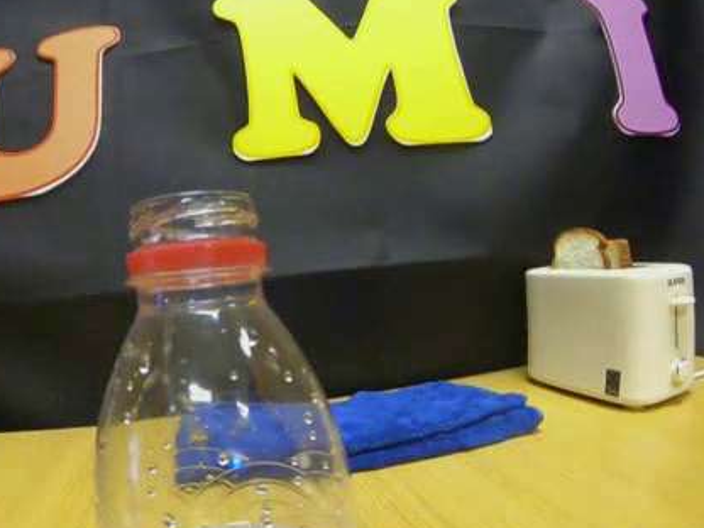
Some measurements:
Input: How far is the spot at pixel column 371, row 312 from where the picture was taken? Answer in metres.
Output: Roughly 0.640m from the viewpoint.
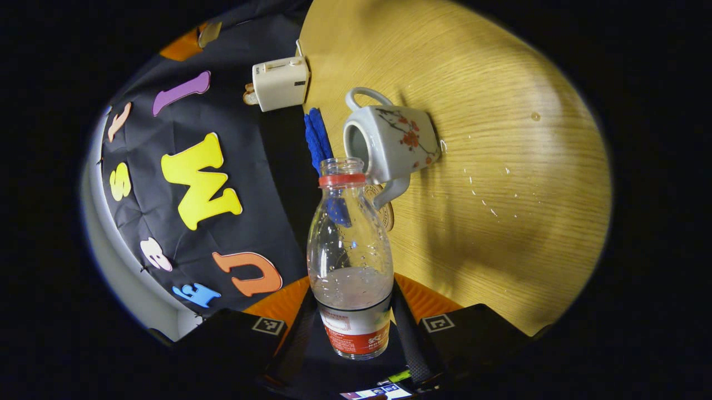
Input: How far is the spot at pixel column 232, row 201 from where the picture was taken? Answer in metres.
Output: Roughly 0.515m from the viewpoint.
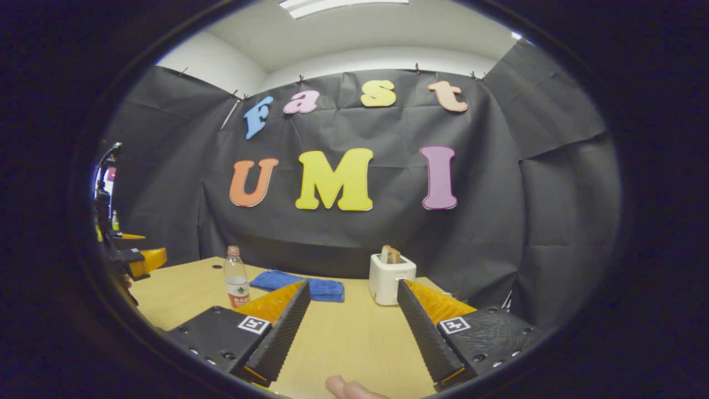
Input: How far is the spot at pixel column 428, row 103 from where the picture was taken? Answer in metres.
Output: Roughly 0.703m from the viewpoint.
